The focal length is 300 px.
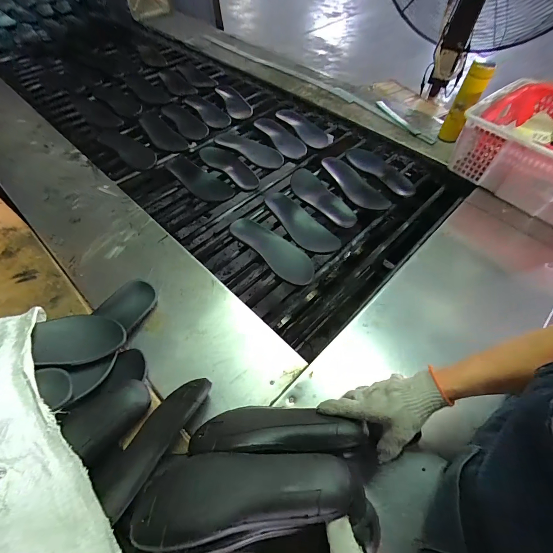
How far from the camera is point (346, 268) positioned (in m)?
1.07

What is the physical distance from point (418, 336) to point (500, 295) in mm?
281

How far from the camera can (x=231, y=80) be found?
128.6 cm

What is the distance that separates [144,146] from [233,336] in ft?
2.61

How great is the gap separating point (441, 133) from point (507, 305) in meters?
0.59

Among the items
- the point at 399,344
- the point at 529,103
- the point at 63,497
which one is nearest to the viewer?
the point at 63,497

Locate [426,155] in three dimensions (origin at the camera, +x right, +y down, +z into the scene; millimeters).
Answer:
(479, -388, 947)

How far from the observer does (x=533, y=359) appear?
36.7 centimetres

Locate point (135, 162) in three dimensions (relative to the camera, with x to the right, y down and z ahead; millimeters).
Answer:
(-465, -376, 974)

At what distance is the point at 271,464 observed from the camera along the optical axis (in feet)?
1.29

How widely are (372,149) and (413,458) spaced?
2.998 feet

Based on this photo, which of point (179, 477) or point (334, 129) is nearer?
point (179, 477)

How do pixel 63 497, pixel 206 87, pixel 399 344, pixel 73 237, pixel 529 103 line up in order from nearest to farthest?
pixel 63 497, pixel 399 344, pixel 73 237, pixel 529 103, pixel 206 87

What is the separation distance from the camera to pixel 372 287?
54.46 inches

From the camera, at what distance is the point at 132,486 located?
0.40 meters

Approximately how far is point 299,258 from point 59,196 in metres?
0.71

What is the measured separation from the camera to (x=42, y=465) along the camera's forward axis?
0.39 meters

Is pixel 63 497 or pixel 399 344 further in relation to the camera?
pixel 399 344

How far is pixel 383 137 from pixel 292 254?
59.4 cm

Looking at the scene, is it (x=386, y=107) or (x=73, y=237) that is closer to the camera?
(x=73, y=237)

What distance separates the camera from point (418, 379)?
1.358ft

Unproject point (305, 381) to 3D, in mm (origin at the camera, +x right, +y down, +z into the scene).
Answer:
(55, 200, 564)

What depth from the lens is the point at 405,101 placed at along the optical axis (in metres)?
1.26
